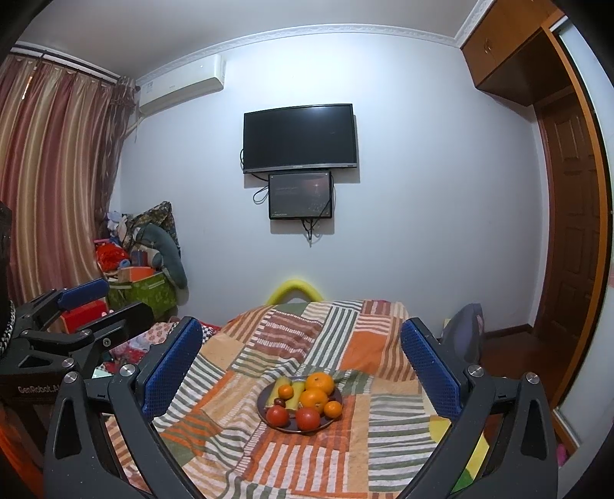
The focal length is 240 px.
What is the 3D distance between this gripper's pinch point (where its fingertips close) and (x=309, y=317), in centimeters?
70.2

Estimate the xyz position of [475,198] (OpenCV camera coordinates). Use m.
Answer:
(1.234, -0.390, 1.296)

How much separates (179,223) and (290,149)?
1014mm

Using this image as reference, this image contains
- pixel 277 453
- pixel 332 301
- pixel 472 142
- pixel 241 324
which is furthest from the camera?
pixel 472 142

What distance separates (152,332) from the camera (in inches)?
40.58

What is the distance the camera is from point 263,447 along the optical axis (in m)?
0.328

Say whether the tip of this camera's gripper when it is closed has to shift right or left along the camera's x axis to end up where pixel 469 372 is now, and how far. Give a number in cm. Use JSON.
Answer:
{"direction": "right", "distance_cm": 6.8}

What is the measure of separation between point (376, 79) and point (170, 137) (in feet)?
5.433

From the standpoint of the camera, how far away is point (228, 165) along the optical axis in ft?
5.042

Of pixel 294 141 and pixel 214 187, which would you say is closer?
pixel 294 141

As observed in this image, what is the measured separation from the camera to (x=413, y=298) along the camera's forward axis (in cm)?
148.0

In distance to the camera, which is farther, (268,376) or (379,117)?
(379,117)

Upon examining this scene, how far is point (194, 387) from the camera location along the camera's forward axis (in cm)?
48.7

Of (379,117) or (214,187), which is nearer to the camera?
(379,117)

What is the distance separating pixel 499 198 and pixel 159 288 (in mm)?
2610

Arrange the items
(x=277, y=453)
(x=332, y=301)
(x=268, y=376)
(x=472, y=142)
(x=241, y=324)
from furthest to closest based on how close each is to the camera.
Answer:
(x=472, y=142), (x=332, y=301), (x=241, y=324), (x=268, y=376), (x=277, y=453)

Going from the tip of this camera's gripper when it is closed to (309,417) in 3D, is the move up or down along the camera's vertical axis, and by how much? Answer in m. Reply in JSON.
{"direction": "down", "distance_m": 0.273}

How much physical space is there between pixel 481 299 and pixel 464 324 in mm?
374

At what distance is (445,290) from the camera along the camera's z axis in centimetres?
143.5

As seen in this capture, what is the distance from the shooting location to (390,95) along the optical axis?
1.280 metres

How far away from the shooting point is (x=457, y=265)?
4.571 ft

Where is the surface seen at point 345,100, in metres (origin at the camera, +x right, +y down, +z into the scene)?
(0.309, -1.039, 1.340)

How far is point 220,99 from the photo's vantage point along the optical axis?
1.464 meters

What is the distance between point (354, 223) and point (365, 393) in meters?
1.141

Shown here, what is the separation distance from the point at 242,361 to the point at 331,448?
38.6 centimetres

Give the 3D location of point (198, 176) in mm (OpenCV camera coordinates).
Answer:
(-755, -578, 1583)

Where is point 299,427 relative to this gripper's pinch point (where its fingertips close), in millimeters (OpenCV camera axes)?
(-2, 302, 243)
